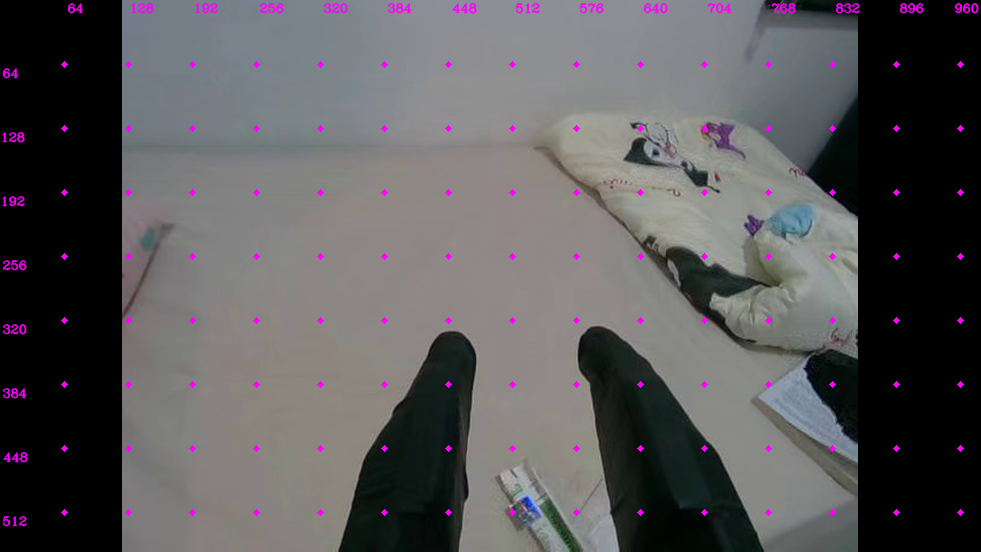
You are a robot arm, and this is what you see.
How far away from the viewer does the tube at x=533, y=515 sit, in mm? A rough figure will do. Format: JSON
{"value_mm": 468}
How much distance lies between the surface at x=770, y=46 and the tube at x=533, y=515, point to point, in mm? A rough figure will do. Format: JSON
{"value_mm": 1301}
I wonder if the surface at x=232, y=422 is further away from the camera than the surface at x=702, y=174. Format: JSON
{"value": false}
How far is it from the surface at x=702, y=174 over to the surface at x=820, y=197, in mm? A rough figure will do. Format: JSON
{"value_mm": 315}
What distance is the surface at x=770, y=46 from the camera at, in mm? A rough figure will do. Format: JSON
{"value_mm": 1208}
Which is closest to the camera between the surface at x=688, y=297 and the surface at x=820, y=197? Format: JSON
{"value": "surface at x=688, y=297"}
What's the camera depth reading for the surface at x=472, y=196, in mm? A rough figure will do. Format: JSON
{"value_mm": 900}
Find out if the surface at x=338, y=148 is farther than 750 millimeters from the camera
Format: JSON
{"value": true}
